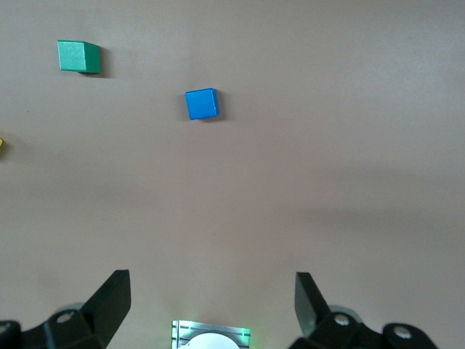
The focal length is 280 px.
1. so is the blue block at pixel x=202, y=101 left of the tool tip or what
yes
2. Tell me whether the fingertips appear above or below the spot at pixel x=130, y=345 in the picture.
above
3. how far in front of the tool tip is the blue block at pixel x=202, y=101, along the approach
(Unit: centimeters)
roughly 35.5 cm
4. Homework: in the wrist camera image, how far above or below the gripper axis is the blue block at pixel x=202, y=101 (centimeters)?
up: 15.1 cm
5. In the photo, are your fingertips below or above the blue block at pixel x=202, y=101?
below
